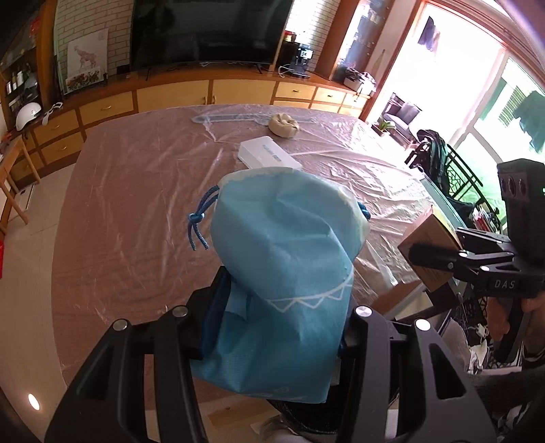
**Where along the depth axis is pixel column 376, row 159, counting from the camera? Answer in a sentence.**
The camera is 399 mm from pixel column 376, row 159.

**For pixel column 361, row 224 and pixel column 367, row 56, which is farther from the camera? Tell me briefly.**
Pixel column 367, row 56, by depth.

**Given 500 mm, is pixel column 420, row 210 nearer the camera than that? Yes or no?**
Yes

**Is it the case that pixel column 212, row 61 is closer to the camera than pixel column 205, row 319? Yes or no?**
No

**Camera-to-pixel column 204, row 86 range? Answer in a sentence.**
That's 1265 mm.

